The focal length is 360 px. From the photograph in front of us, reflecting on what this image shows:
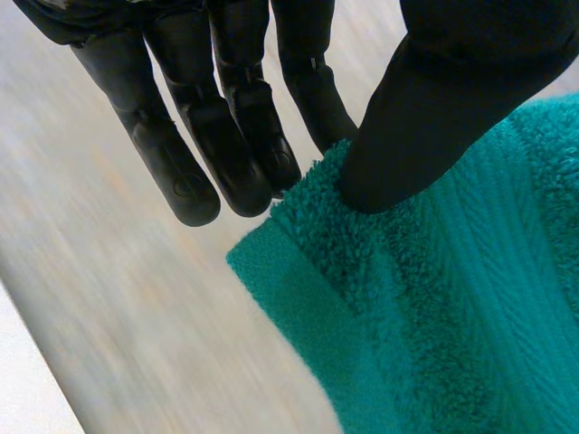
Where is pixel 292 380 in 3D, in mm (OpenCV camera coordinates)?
(4, 247, 544)

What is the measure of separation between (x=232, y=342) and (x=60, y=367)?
0.265 m

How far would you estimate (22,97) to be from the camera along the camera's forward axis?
60.0 cm

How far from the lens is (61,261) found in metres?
0.559

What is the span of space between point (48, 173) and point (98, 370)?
0.328 meters

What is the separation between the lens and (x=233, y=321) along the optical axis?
0.553 m

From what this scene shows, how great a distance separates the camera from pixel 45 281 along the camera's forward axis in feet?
1.820

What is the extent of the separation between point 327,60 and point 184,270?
432 mm

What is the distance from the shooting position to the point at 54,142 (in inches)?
23.19

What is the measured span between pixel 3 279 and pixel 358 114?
634 mm

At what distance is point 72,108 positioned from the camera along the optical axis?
59.8 centimetres

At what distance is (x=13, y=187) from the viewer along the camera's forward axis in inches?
22.71

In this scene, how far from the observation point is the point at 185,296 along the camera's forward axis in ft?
1.823

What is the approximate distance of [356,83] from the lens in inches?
24.15

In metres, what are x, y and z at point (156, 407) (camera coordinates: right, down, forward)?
(-0.202, 0.284, 0.533)

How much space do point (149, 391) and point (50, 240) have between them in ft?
0.940

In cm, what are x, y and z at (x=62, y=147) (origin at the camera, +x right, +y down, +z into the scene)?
(-37.9, -12.1, 58.8)

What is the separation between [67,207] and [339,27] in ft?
1.823
